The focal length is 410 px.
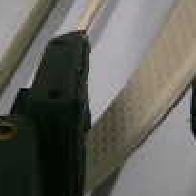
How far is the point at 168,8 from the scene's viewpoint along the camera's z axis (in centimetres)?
19.0

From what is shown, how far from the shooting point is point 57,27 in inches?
7.71

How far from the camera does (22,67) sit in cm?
18.8

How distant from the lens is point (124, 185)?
15.5 cm

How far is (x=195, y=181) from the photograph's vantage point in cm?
15.1

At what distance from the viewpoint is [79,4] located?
200 millimetres

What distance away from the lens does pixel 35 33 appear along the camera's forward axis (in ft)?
0.645

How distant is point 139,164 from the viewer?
0.157 metres
